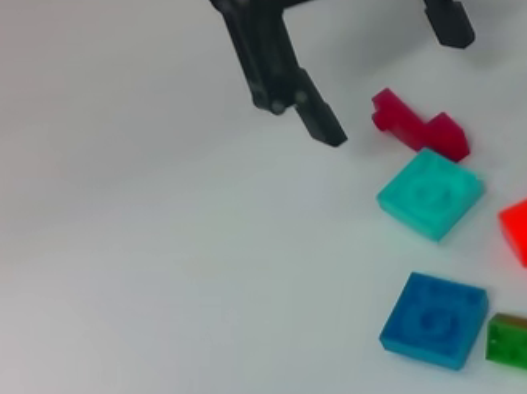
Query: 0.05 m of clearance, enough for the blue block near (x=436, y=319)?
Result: Yes
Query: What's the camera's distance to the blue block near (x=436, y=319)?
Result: 0.363 m from the camera.
